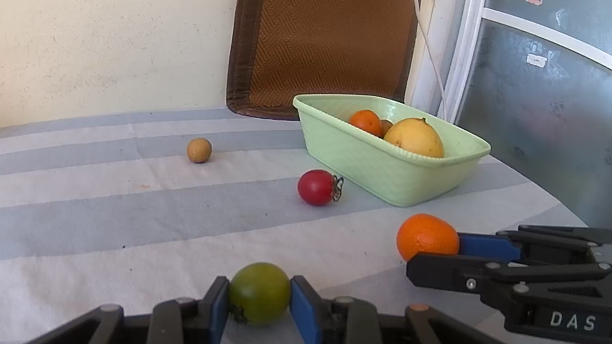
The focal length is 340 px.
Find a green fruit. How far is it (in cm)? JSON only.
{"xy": [259, 292], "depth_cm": 14.1}
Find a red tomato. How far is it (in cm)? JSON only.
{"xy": [318, 186], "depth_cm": 24.9}
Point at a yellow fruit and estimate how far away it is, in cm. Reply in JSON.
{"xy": [412, 135], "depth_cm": 29.6}
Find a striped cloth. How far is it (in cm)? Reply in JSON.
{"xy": [32, 226], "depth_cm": 19.5}
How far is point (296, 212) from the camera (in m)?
0.253
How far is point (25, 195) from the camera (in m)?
0.224
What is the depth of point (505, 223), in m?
0.284
